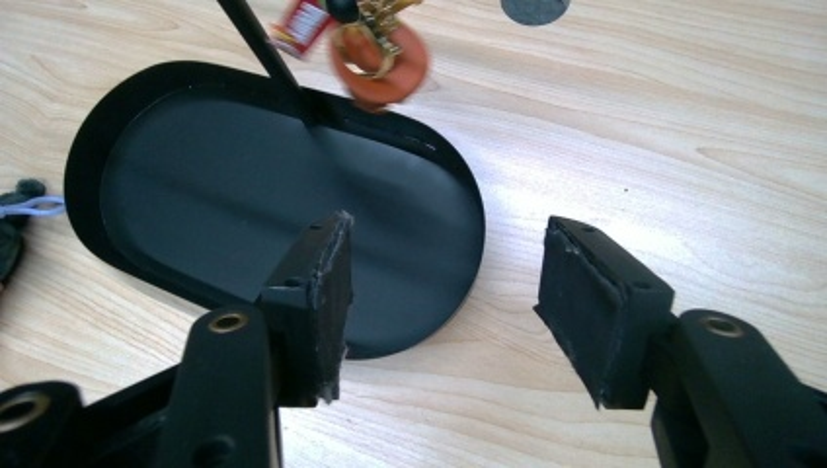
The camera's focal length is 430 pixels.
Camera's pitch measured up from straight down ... 16°
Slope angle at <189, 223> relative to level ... 1°
